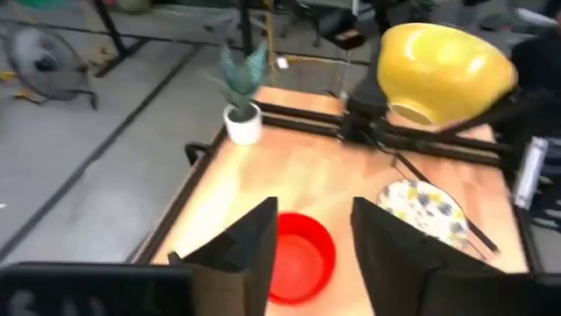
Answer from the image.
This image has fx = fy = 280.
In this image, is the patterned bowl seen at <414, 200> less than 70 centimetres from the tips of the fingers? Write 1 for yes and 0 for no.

1

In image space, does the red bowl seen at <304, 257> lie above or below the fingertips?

Below.

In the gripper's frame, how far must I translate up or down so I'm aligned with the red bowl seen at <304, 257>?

20.9 centimetres down.

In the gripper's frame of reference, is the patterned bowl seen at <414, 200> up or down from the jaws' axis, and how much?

15.2 centimetres down.

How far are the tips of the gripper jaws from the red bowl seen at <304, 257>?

31.3 centimetres.

